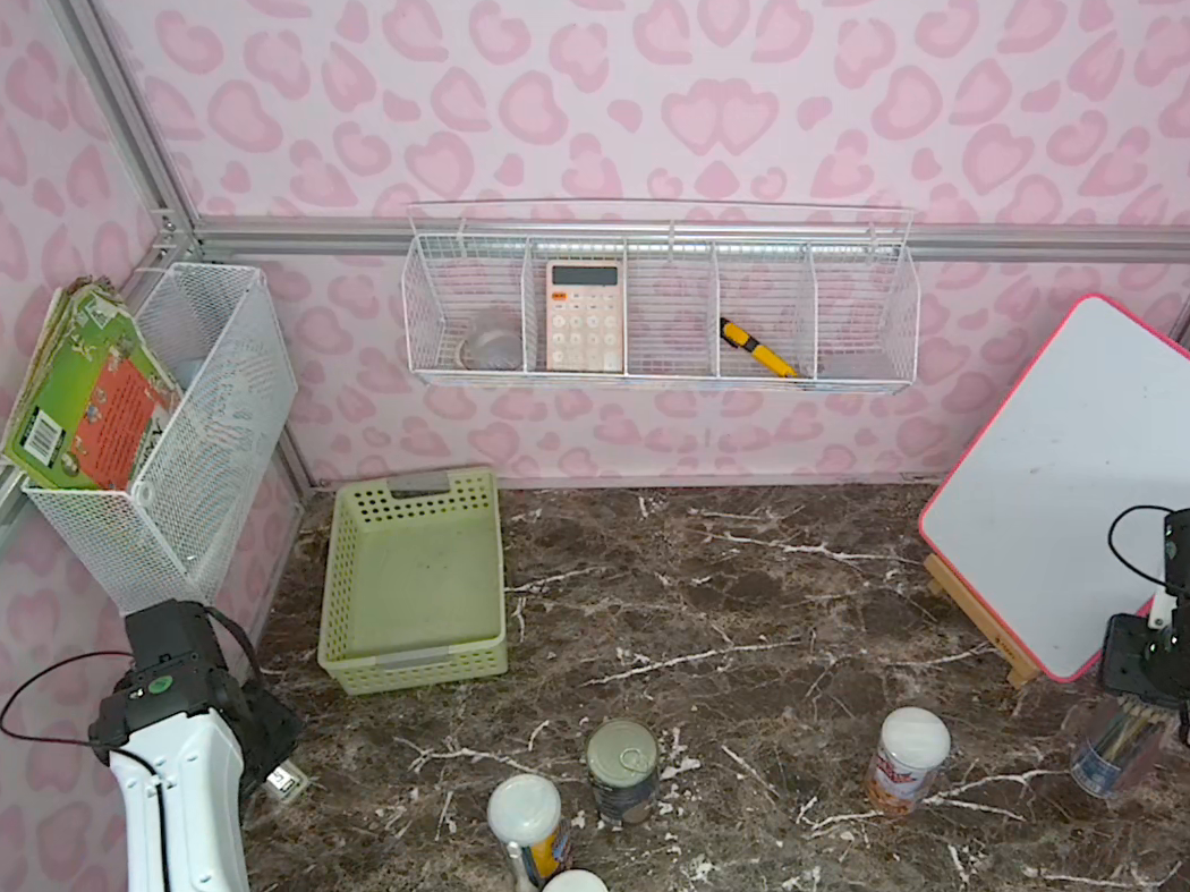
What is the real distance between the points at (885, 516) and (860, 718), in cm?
33.1
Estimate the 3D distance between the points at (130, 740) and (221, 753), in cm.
5.3
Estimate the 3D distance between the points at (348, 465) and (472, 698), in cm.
45.4
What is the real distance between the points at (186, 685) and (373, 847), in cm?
40.3
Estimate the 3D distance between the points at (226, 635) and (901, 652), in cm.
74.4
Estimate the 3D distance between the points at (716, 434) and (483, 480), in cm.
33.4
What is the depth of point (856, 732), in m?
0.98
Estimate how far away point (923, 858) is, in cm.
88.6
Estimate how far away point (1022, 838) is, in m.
0.90
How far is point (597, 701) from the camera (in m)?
1.01
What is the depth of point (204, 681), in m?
0.56
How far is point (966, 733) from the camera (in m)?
0.98
